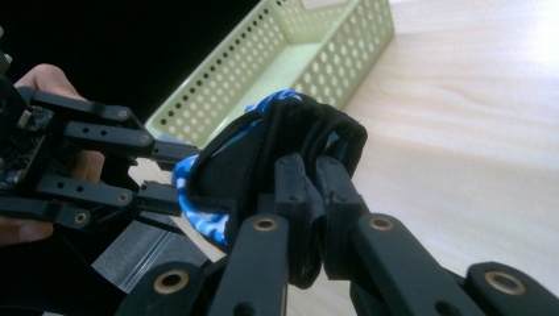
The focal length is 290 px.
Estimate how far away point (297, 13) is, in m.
0.438
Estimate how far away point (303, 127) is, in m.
0.102
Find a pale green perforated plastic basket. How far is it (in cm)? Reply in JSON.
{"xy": [295, 48], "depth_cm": 47.1}
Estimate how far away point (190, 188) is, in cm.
11.0
